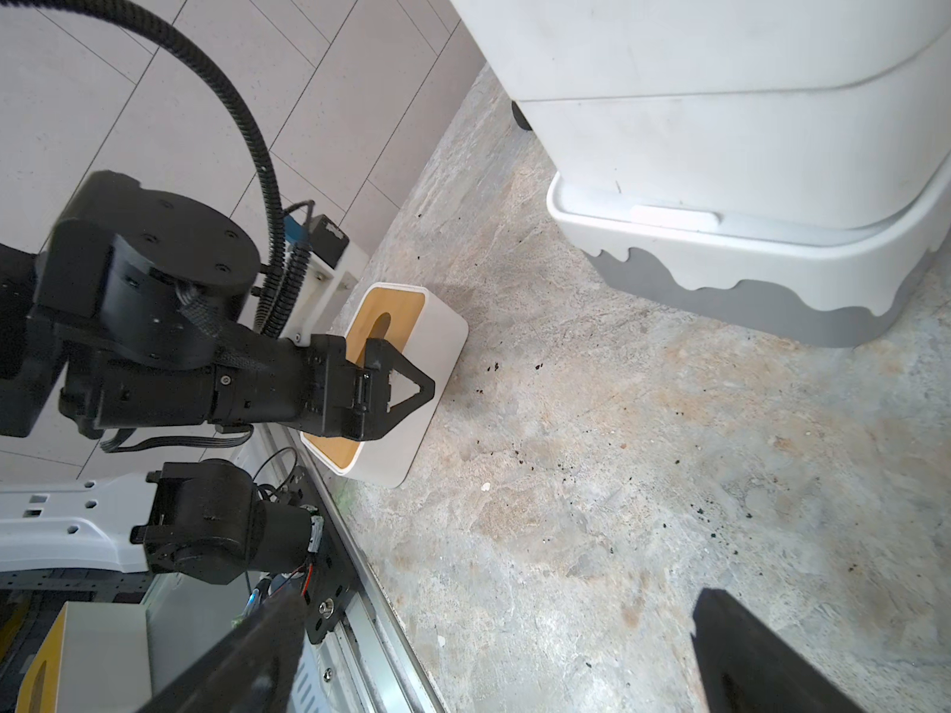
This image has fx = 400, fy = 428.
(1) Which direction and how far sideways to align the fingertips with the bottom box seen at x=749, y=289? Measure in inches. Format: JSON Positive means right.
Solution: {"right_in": 4.9}
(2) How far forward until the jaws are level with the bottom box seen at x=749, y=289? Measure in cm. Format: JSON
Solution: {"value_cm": 13.7}
